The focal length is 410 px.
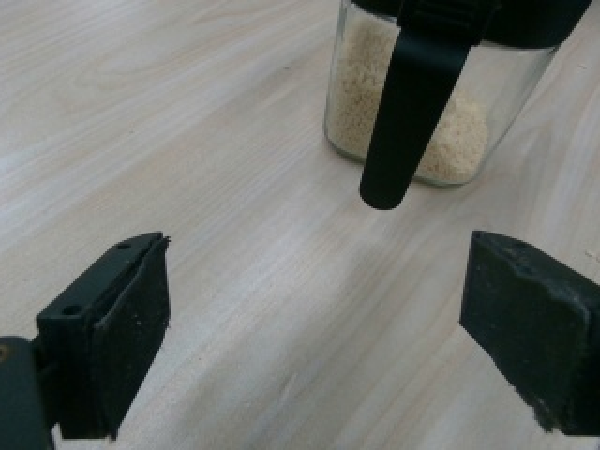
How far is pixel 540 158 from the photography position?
0.638 ft

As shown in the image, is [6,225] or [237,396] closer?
[237,396]

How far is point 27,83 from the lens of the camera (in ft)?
0.662

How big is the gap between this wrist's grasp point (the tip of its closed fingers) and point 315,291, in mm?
36

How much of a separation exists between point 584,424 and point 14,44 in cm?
29.1

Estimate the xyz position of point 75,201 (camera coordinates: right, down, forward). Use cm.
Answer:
(-9.1, -0.9, 16.1)

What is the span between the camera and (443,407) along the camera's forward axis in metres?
0.126

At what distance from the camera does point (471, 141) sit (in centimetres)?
15.9

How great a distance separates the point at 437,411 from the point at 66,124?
0.193m

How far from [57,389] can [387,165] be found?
0.346ft

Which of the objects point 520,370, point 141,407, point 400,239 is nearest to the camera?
point 520,370

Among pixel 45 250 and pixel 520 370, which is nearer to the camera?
pixel 520 370

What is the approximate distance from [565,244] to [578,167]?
0.161 feet

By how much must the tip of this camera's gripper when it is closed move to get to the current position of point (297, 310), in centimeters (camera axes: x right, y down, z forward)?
(-0.6, 2.2, 2.7)

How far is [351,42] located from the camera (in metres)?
0.144

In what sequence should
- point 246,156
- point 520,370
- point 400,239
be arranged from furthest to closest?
point 246,156 > point 400,239 > point 520,370

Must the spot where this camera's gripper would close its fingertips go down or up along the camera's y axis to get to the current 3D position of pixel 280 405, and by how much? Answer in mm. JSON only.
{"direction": "down", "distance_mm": 47}

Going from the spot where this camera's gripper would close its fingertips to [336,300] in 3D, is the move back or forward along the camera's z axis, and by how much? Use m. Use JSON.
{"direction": "forward", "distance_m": 0.030}

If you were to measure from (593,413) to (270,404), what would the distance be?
0.083 m

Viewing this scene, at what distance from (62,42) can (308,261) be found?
0.195m

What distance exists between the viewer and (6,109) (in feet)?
0.621

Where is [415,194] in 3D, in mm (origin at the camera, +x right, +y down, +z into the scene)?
(49, -13, 176)

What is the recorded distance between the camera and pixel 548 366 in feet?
0.236

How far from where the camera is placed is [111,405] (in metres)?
0.067

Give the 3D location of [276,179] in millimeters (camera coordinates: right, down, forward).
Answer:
(-10, -20, 175)

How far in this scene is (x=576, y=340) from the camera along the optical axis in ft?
0.217
